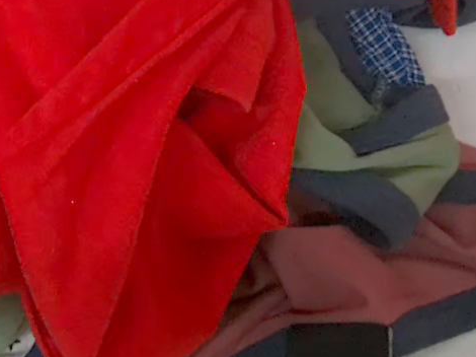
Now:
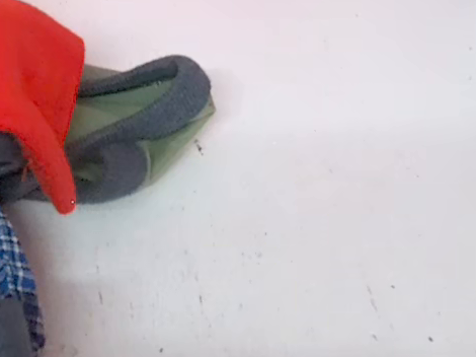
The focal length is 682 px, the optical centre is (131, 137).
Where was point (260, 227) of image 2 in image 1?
out of view
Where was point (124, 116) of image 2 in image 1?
out of view
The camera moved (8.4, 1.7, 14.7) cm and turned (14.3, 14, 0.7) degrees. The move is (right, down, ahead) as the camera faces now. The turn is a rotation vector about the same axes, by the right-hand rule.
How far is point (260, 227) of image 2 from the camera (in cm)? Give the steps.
In image 1: out of view, so can't triangulate
Depth by eye ≈ 22.8 cm
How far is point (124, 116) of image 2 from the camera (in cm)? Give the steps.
In image 1: out of view, so can't triangulate
Depth by eye ≈ 23.2 cm
